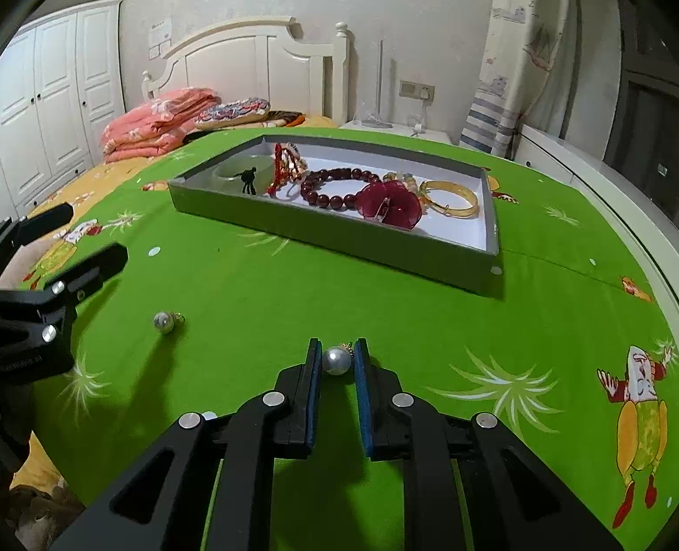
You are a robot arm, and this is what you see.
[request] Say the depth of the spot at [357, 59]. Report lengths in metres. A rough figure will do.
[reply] 1.04 m
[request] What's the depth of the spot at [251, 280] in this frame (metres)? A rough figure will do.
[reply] 0.17 m
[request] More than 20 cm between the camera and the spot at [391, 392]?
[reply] no
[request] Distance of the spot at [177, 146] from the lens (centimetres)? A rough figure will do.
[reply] 108 cm
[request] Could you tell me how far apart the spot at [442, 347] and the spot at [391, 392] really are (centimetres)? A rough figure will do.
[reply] 7 cm
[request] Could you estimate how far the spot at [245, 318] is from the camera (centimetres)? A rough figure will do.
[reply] 15 cm
